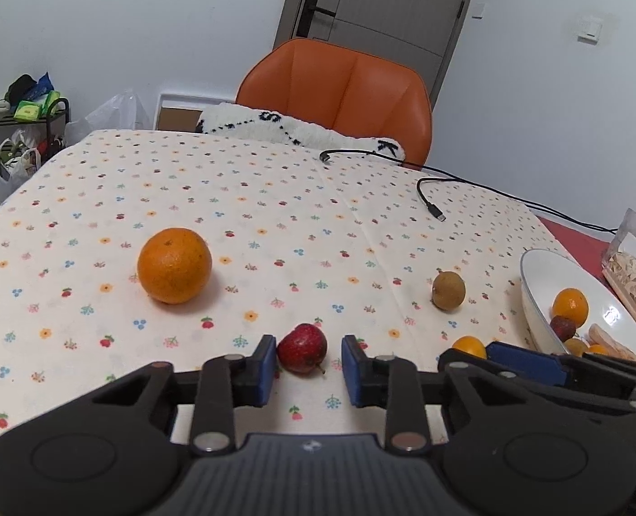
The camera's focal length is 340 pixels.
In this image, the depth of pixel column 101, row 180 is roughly 10.1 inches.
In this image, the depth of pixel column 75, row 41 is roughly 40.7 inches.
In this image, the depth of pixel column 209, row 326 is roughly 6.8 inches.
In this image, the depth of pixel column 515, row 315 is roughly 10.1 inches.
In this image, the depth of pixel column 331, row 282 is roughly 9.0 inches.
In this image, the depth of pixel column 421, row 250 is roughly 11.6 inches.
